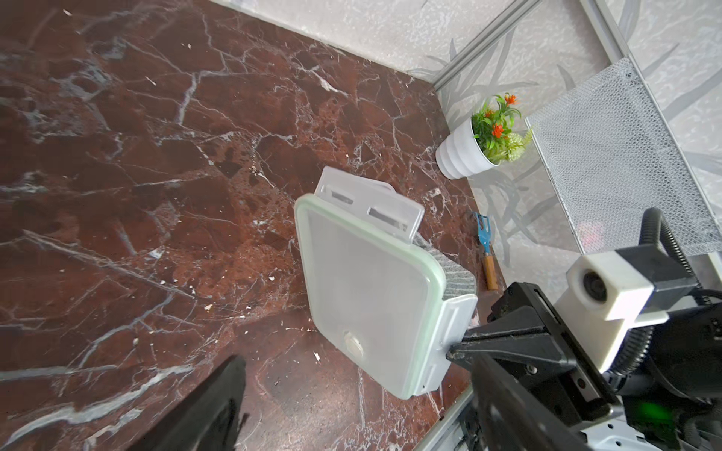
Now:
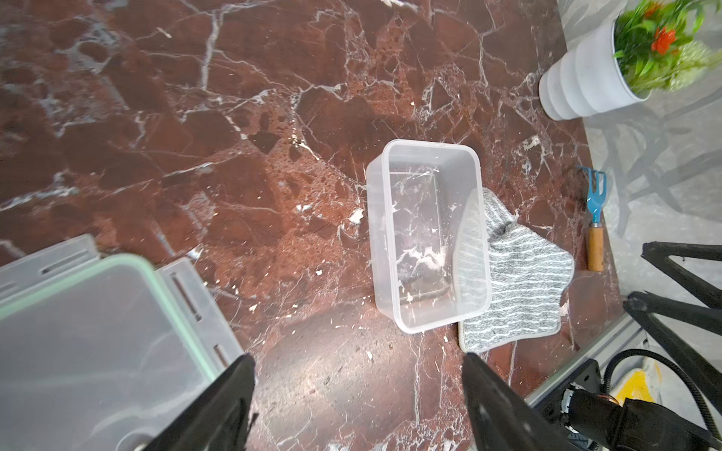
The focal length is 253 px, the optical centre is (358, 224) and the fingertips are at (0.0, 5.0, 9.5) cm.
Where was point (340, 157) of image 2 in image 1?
[291, 187]
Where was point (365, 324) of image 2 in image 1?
[313, 327]
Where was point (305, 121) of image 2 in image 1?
[263, 157]
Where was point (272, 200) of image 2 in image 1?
[232, 214]
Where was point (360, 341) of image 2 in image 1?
[308, 343]
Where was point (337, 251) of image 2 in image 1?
[288, 261]
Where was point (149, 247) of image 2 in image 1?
[110, 244]
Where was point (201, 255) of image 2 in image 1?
[162, 256]
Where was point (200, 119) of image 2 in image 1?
[174, 145]
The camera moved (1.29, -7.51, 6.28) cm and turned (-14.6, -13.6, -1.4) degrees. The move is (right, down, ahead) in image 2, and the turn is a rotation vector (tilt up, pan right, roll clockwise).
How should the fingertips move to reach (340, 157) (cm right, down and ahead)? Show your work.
Same point in image 1: (291, 187)
Lens distortion: small
Corrected for the turn = (291, 187) rotated by (14.6, 13.6, 1.4) degrees = (352, 118)
Shift in y = 118 - 157 = -39 px
Pixels from centre = 118 - 224 = -106 px
Depth = (focal length * move down - pixels from centre * move ahead) / shift = (253 * (-7.51) - (-106) * 6.28) / (-39) = (-1900.03 - (-665.68)) / (-39) = -1234.35 / (-39) = 31.6 cm
Right of the camera ≈ -2.3 cm
Down from the camera ≈ -7.8 cm
From the fingertips = (right, down, depth) - fingertips = (-2.3, -7.8, 31.6) - (0.0, 5.0, 9.5) = (-2.3, -12.8, 22.1) cm
Between the fingers? no
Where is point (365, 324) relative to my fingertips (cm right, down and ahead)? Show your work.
Same point in image 1: (313, 327)
Lens distortion: small
Corrected for the turn = (313, 327) rotated by (14.6, 13.6, 1.4) degrees = (373, 256)
Shift in y = 256 - 324 = -68 px
Pixels from centre = 256 - 224 = 32 px
Depth = (focal length * move down - pixels from centre * move ahead) / shift = (253 * (-7.51) - 32 * 6.28) / (-68) = (-1900.03 - 200.96) / (-68) = -2100.99 / (-68) = 30.9 cm
Right of the camera ≈ 0.9 cm
Down from the camera ≈ 11.5 cm
From the fingertips = (right, down, depth) - fingertips = (0.9, 11.5, 30.9) - (0.0, 5.0, 9.5) = (0.9, 6.5, 21.4) cm
Between the fingers? no
